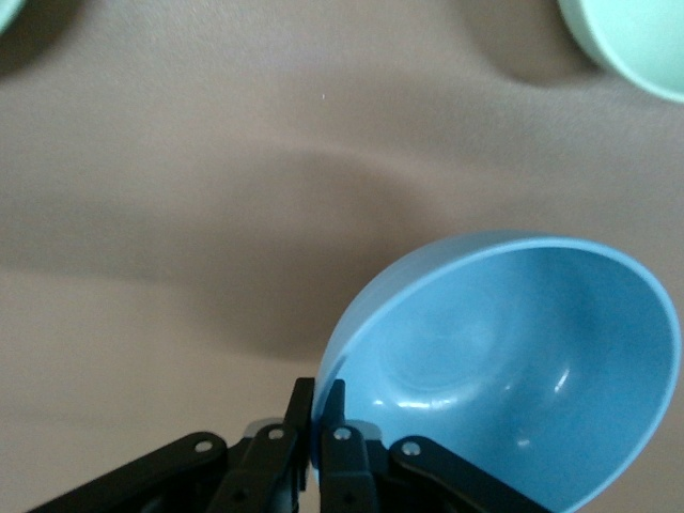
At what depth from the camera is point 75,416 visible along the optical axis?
28.8 centimetres

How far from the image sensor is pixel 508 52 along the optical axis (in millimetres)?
198

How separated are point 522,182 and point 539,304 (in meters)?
0.08

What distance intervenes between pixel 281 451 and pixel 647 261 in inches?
10.01

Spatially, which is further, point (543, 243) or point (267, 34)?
point (267, 34)

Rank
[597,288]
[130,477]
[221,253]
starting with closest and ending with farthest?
[130,477] → [597,288] → [221,253]

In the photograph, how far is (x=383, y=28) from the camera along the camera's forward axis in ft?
0.63

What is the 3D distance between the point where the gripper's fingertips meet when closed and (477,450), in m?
0.08

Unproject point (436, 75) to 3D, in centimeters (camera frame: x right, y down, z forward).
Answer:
(4.5, -9.1, 20.1)

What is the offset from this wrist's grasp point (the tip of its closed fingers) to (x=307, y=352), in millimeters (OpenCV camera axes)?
(-15, -3, 107)

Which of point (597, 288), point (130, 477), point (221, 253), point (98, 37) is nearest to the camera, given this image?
point (130, 477)

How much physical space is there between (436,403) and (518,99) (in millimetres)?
156

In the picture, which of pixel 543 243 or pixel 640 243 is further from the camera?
pixel 640 243

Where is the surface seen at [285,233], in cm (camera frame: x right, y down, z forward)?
(-3.3, -1.5, 23.3)

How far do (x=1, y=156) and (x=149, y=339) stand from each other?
126 millimetres

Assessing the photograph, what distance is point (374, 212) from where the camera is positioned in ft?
0.76

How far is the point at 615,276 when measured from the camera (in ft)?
0.48

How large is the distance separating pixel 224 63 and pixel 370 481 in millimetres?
186

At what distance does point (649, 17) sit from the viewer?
18.0 cm

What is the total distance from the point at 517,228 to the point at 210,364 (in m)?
0.21

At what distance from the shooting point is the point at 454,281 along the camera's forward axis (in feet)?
0.56

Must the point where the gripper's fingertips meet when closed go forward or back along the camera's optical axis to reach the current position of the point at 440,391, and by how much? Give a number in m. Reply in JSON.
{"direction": "forward", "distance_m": 0.030}

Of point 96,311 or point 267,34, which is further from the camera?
point 96,311

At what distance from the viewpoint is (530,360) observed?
0.19 metres

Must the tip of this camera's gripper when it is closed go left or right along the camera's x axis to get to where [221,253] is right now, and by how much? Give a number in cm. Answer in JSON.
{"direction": "left", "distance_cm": 6.0}

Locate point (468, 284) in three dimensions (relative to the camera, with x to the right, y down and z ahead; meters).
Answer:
(0.051, 0.010, 0.173)

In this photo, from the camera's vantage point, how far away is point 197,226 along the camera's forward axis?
0.749 feet
